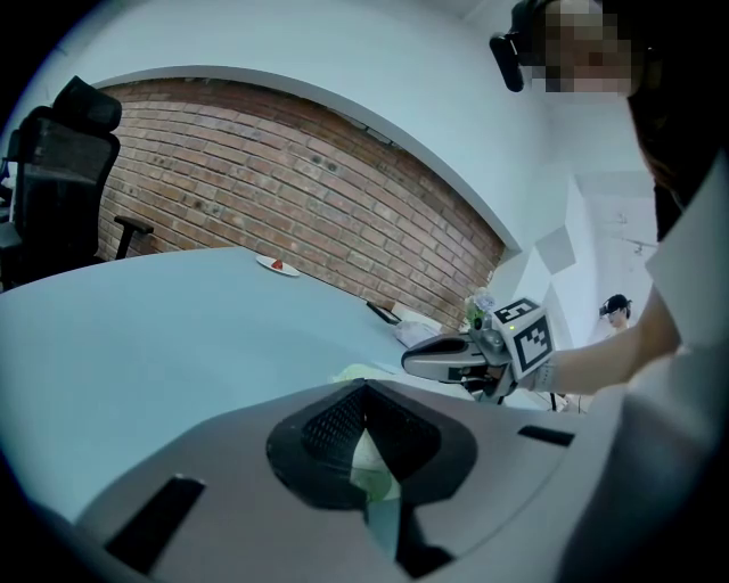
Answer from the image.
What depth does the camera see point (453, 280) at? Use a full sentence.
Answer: Relative to the camera, point (453, 280) sits at a depth of 868 millimetres.
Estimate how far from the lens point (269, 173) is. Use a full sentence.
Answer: In this image, the depth of point (269, 173) is roughly 540 millimetres.
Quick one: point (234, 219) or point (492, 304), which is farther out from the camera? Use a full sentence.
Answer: In terms of distance to the camera, between point (492, 304) and point (234, 219) the larger belongs to point (492, 304).
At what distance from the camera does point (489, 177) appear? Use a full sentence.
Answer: The z-distance from the camera to point (489, 177) is 620 millimetres.
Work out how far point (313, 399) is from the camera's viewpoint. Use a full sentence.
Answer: The distance from the camera to point (313, 399) is 79 millimetres.
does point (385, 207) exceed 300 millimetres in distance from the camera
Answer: Yes
